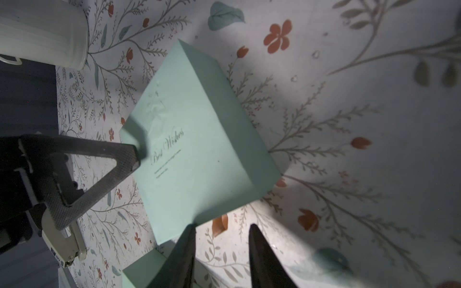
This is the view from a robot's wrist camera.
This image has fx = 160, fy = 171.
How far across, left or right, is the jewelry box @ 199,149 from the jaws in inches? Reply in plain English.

Close to 0.5 inches to the left.

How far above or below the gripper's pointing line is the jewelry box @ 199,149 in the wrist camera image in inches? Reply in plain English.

You need 1.8 inches up.

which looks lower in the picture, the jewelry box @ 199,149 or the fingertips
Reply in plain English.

The fingertips are lower in the picture.

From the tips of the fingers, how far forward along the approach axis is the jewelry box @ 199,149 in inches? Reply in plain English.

Around 0.4 inches to go.

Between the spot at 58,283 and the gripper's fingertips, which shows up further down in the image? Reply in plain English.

The spot at 58,283 is further down in the image.

